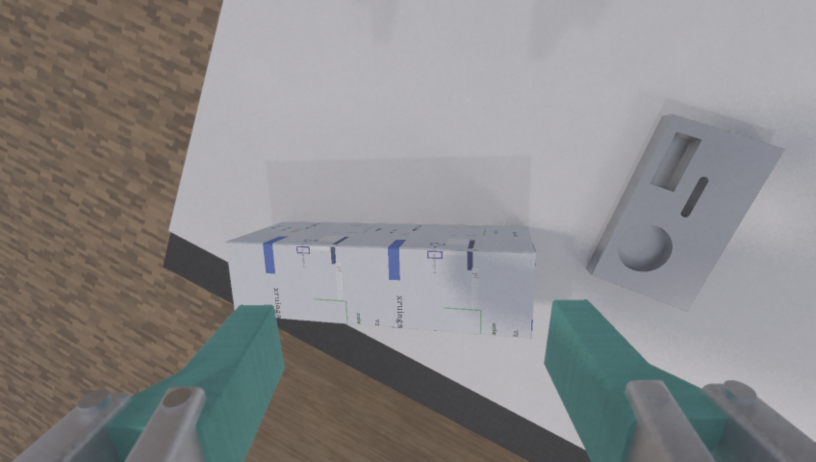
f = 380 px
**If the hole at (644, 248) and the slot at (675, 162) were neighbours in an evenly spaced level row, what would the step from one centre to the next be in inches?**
2

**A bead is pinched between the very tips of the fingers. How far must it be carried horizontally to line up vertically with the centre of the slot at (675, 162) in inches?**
5

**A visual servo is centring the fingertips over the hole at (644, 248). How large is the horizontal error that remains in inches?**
4

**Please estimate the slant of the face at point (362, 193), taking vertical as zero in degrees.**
90

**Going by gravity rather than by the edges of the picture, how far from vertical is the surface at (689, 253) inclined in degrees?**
90

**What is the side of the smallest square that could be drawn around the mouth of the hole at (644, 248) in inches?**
1

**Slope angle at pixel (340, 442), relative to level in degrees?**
90

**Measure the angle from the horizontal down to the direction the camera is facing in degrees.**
72

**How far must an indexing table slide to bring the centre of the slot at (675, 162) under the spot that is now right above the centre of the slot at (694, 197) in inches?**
1

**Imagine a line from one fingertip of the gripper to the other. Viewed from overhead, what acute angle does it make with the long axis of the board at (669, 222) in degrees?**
70

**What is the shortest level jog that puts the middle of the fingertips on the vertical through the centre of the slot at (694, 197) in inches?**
5

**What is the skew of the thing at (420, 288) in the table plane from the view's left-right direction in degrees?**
2

